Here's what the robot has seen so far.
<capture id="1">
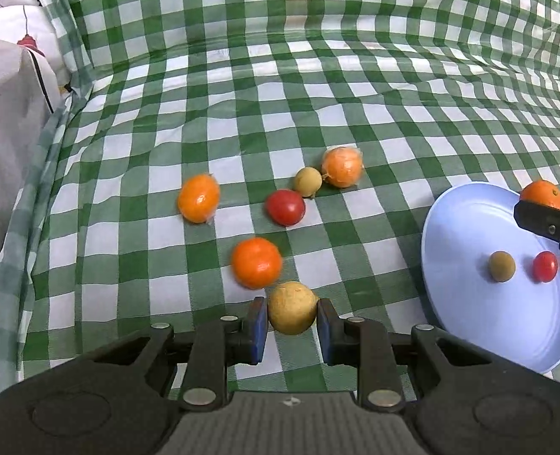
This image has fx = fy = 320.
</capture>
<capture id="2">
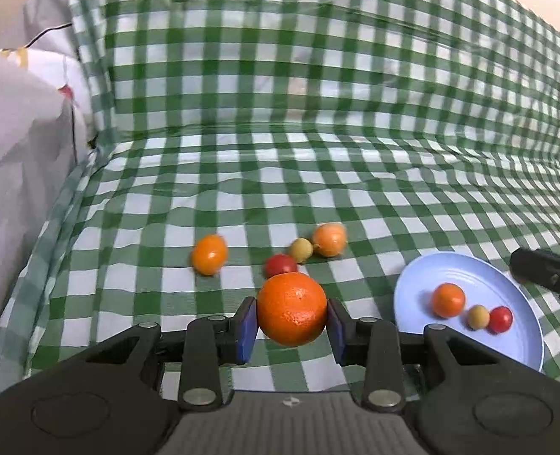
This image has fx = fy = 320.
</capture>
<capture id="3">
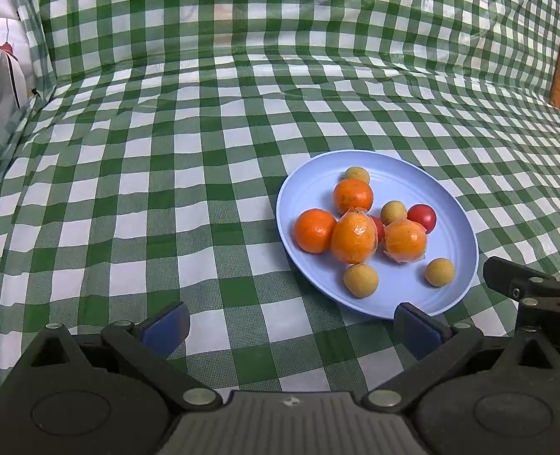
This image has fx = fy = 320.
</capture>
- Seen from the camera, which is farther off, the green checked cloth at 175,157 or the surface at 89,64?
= surface at 89,64
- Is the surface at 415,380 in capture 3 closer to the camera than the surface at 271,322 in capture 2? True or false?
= true
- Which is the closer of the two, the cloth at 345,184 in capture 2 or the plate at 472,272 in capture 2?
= plate
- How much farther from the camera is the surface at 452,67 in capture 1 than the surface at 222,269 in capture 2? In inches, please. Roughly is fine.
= 4
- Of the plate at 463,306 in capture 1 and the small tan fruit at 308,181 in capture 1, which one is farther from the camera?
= small tan fruit
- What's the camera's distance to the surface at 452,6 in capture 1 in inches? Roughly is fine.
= 16
